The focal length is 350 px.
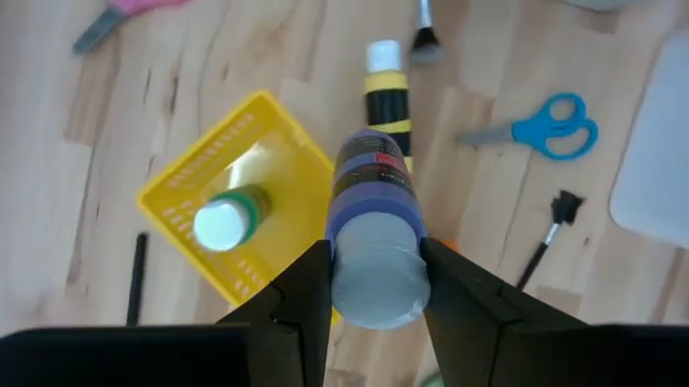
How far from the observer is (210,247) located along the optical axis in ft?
0.610

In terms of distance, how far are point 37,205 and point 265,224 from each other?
0.585 feet

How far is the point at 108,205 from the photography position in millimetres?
276

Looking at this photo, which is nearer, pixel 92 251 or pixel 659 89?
pixel 92 251

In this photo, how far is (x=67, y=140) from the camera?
268 mm

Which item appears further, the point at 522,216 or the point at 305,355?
the point at 522,216

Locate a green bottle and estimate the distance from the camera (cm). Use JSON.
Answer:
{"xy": [227, 219], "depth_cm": 18.5}

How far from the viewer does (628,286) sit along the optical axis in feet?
1.059

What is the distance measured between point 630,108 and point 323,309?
35.7 cm

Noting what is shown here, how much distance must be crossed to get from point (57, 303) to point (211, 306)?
0.122 meters

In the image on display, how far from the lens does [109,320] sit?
0.936 feet

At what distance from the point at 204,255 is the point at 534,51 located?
0.309 m

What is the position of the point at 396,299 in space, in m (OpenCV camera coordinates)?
(0.013, 0.026, 0.089)

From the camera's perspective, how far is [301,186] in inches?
11.25

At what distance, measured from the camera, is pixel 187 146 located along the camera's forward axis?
0.277 m

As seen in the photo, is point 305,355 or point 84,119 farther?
point 84,119

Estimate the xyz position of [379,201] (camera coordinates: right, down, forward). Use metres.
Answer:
(0.010, 0.001, 0.105)

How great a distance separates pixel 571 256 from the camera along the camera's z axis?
31.5cm
